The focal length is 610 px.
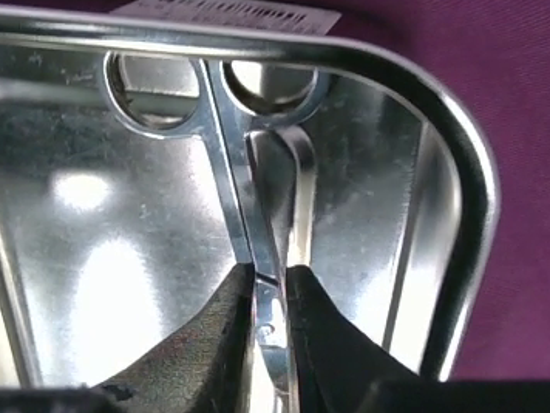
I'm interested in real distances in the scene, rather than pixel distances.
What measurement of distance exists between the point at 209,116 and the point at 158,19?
0.157 ft

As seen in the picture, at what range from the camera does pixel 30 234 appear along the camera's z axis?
0.177m

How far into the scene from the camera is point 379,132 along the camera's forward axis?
0.461ft

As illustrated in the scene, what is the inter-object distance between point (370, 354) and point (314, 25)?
0.186ft

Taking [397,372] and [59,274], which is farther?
[59,274]

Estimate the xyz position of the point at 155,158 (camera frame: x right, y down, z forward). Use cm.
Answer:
(-3.0, -1.2, 15.5)

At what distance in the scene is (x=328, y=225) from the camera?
15.7 cm

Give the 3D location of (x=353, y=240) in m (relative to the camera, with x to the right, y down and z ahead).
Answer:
(0.020, 0.009, 0.158)

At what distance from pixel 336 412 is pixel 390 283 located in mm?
107

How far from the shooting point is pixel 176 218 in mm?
165

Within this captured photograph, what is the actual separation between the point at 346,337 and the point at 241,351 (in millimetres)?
25

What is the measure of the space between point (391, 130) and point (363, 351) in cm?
6.4

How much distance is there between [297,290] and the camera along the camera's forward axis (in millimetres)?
123

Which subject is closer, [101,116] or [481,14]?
[481,14]

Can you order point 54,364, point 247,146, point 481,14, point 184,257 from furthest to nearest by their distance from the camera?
point 54,364
point 184,257
point 247,146
point 481,14

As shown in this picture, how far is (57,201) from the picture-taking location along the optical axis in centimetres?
16.8

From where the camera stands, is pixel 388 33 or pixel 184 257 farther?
pixel 184 257

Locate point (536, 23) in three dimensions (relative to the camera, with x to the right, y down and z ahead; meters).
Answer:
(0.053, -0.037, 0.120)

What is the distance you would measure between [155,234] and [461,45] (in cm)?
9.5

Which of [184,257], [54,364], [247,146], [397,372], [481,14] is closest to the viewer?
[397,372]

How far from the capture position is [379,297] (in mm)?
167

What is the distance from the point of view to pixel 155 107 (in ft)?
0.482

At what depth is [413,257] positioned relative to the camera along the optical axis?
0.518ft
